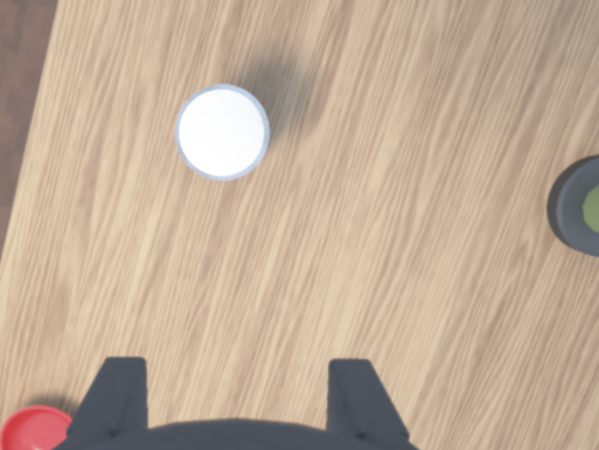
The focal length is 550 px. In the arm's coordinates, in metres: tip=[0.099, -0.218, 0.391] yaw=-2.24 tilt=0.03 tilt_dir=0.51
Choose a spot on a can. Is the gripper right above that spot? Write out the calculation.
Can: pixel (222, 132)
Spot straight below the gripper: (252, 189)
Offset right in the picture ≈ -0.020 m
Offset up in the picture ≈ 0.051 m
Picture right, in the arm's axes = (cos(yaw), sin(yaw)) = (cos(-2.24), sin(-2.24)) = (-0.620, -0.784)
Picture up, in the arm's axes = (-sin(yaw), cos(yaw)) = (0.784, -0.620)
Move = offset right × picture right + offset up × picture up = -0.020 × (-0.620, -0.784) + 0.051 × (0.784, -0.620) = (0.052, -0.016) m
New position = tip + move = (0.099, -0.218) + (0.052, -0.016) = (0.151, -0.234) m
Distance to move = √(0.052² + (-0.016)²) = 0.054 m
Lined up (within 0.02 m)? 0.054 ≥ 0.02, so no
